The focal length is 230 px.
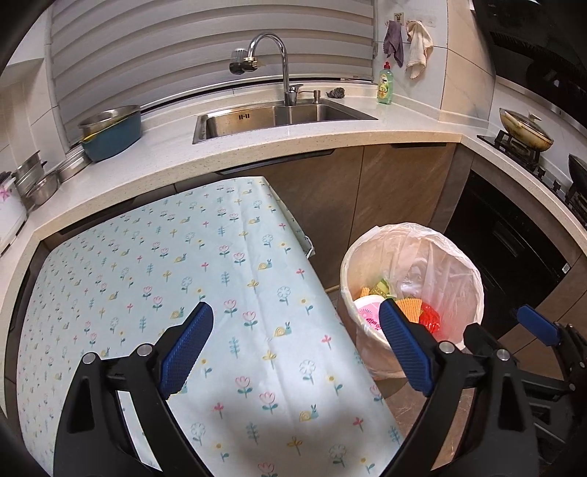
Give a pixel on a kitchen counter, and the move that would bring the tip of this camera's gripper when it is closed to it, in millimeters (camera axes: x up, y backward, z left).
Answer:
[294, 143], offset (251, -358, 0)

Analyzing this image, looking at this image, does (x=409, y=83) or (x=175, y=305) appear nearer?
(x=175, y=305)

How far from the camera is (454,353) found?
6.1 cm

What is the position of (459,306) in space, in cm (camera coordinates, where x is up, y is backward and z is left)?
(-12.4, -31.4, -29.8)

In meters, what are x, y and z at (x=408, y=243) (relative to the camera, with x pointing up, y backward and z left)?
(-0.010, -0.389, -0.216)

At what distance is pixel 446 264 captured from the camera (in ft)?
1.159

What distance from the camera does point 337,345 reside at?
0.714 feet

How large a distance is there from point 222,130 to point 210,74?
29.2 centimetres

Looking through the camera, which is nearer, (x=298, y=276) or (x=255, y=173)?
(x=298, y=276)

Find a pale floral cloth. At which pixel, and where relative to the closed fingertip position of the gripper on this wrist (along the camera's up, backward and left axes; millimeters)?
[183, 264], offset (-5, -177, 164)

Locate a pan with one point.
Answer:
(525, 128)

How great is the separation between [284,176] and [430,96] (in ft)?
2.620

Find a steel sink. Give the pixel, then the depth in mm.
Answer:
(279, 116), 867 mm

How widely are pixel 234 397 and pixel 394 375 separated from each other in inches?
9.93

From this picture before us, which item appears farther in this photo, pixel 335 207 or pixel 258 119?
pixel 258 119

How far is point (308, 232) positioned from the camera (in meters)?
0.724

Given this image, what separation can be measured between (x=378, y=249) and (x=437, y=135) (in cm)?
55.5

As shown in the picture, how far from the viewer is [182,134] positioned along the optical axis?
605 mm

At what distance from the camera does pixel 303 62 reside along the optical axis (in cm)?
84.6

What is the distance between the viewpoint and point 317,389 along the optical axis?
0.607ft

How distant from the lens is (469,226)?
76.9cm
